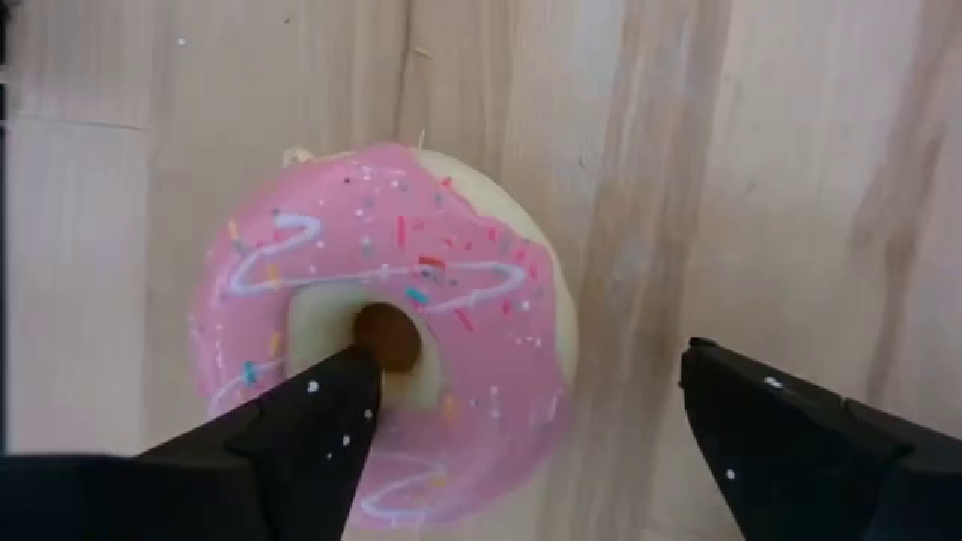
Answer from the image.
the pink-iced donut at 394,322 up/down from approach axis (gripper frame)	Up by 8 millimetres.
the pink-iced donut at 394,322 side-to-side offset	Left by 30 millimetres.
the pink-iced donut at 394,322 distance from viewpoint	106 millimetres.
